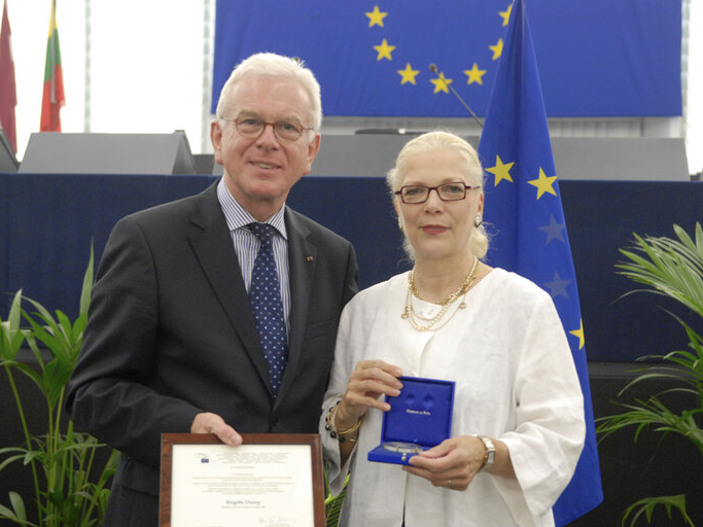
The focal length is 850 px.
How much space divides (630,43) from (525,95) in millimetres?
5401

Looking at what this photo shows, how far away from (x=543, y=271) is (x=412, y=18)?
561 cm

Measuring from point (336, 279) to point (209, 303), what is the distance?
0.37m

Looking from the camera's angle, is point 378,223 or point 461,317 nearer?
point 461,317

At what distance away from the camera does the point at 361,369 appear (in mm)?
1701

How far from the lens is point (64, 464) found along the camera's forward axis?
3064 millimetres

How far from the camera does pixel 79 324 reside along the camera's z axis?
2.95m

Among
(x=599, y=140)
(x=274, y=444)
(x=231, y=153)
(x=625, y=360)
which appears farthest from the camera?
(x=599, y=140)

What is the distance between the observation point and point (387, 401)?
5.45ft

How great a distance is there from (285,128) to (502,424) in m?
0.77

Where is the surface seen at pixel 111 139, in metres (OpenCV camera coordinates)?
(-1.39, -0.72, 4.94)

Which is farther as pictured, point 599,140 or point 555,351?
point 599,140

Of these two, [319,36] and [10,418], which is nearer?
[10,418]

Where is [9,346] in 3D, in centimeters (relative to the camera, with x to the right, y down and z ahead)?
(-118, 29, 294)

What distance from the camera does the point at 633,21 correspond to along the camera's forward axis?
7651mm

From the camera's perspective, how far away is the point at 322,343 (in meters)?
1.85

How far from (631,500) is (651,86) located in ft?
17.3

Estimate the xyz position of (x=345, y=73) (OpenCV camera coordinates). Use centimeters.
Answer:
(-6, -176, 787)

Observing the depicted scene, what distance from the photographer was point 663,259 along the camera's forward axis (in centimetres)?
287

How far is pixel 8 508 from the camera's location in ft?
10.9

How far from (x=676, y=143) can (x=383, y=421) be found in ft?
12.3

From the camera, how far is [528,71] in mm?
2824

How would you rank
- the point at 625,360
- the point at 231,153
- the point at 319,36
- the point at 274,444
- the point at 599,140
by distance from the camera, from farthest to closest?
the point at 319,36, the point at 599,140, the point at 625,360, the point at 231,153, the point at 274,444
